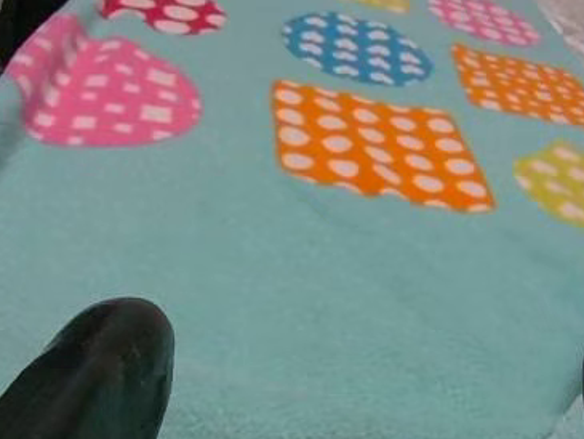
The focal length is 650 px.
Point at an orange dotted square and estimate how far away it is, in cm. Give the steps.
Location: (370, 148)
Edge pixels: (276, 129), (479, 167)
Span in pixels = √((479 - 276)² + (167 - 129)²) = 207 px
Physical span ≈ 13.6 cm
Distance = focal length × physical span / span in pixels = 650 × 13.6 / 207 = 42.7 cm
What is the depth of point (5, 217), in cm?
28.4
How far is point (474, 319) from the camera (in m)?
0.312
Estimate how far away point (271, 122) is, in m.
0.411
